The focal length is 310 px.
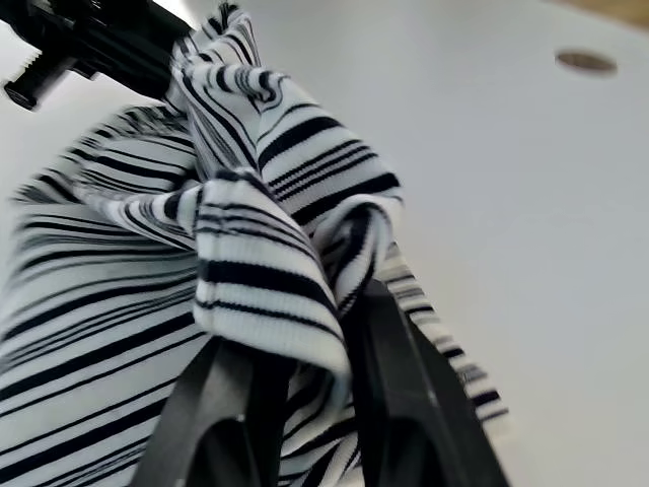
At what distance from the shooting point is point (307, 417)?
7.6 cm

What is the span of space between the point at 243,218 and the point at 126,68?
0.156 m

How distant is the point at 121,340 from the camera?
0.373 ft

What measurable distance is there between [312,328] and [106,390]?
91 millimetres

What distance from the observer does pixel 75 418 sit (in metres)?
0.100

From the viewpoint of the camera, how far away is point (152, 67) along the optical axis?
15.5 centimetres

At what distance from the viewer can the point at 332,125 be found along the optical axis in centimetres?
8.8

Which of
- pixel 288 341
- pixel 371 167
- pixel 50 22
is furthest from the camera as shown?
pixel 50 22

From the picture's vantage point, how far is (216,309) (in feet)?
0.197

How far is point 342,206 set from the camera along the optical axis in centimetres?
7.5

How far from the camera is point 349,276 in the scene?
2.65 inches

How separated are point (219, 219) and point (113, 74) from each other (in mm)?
158

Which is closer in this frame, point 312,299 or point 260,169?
point 312,299

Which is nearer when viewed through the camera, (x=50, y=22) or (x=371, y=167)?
(x=371, y=167)

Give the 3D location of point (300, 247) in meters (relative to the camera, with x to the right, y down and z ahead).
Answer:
(-0.004, -0.003, 0.062)

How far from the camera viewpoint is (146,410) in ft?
0.331

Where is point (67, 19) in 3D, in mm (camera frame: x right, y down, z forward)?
(-121, -115, 142)

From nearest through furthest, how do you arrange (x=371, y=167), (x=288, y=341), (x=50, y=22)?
(x=288, y=341) < (x=371, y=167) < (x=50, y=22)

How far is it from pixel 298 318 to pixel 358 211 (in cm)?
2.9

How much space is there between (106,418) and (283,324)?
0.281 ft

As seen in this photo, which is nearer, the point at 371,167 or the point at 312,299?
the point at 312,299

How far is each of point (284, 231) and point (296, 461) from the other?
0.062 meters

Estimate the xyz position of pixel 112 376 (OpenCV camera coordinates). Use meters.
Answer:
(-0.073, 0.040, 0.107)
